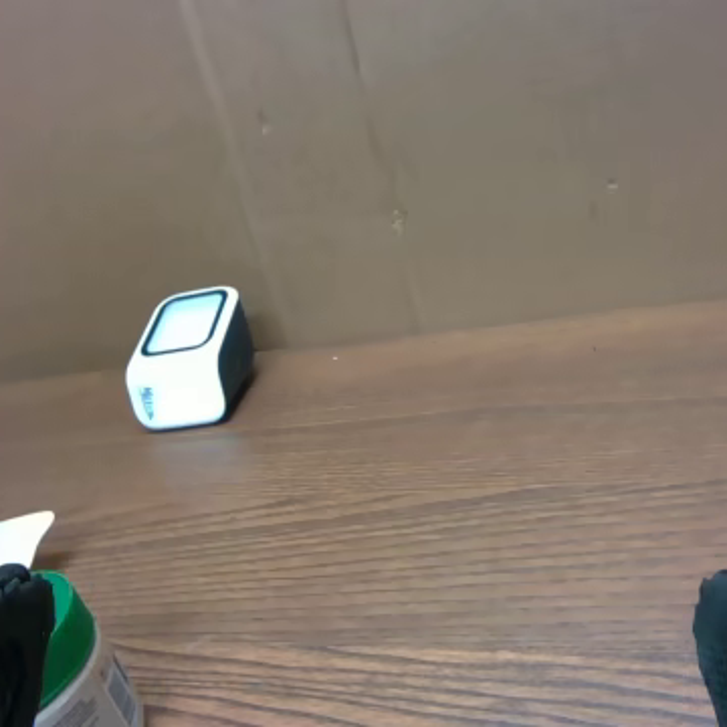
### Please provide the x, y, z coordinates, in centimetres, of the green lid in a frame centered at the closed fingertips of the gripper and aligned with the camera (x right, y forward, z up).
(-12.7, 16.8, -8.0)

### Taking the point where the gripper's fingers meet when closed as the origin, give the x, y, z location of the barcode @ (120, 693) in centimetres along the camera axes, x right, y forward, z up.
(-11.8, 19.4, -11.3)

